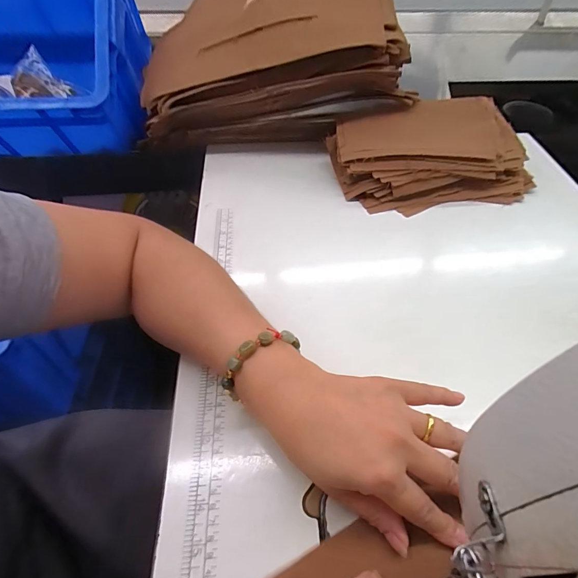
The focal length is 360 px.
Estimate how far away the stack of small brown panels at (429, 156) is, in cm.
49.6
